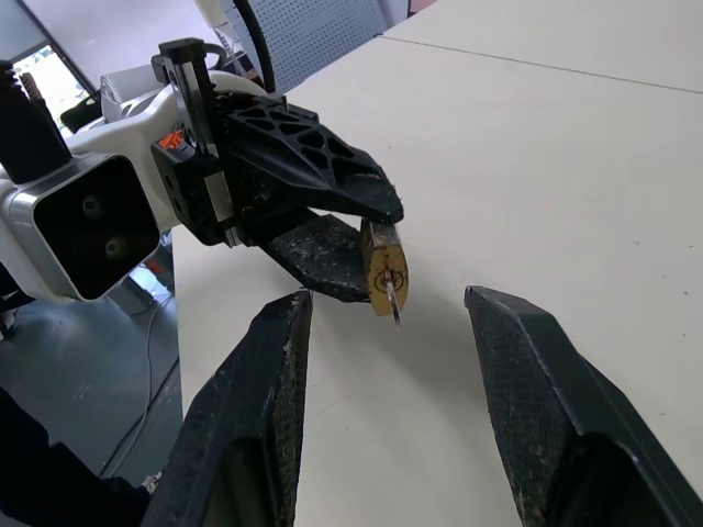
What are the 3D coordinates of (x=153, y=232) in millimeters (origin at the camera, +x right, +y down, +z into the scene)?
(-71, -11, 157)

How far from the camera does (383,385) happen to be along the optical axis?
8.32 inches

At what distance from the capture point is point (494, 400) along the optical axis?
0.085 meters

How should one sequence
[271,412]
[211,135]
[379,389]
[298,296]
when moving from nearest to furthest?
[271,412], [298,296], [211,135], [379,389]

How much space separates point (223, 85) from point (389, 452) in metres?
0.163

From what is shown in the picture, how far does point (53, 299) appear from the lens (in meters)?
0.144

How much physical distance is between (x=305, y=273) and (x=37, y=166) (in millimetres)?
89

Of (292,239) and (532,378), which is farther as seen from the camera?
(292,239)

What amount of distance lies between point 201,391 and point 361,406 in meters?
0.154

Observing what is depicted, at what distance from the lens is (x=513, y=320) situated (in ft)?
0.246

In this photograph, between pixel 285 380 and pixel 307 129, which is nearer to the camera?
pixel 285 380

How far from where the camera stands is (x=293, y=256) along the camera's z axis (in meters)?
0.154

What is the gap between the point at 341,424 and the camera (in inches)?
8.11

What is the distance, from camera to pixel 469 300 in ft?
0.353

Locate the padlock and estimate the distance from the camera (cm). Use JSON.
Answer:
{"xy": [383, 269], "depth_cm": 12.1}

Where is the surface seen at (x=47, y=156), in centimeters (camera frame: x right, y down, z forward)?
(-9.3, -3.3, 13.2)

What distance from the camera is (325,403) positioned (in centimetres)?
21.9

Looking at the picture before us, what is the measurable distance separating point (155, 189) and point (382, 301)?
10.3 cm
